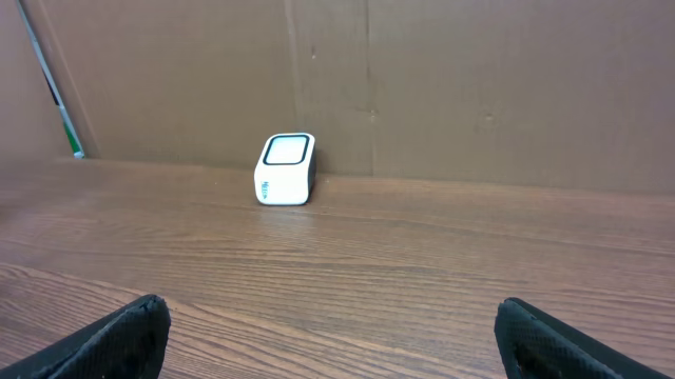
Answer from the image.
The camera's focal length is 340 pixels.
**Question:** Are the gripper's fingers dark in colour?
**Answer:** Yes, the gripper's fingers are black.

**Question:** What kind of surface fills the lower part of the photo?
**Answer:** A brown wood-grain tabletop

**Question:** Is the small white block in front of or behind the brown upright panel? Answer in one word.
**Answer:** Front

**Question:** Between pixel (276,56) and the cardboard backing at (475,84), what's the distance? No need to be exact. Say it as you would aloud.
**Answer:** fourteen inches

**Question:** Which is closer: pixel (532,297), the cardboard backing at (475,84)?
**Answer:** pixel (532,297)

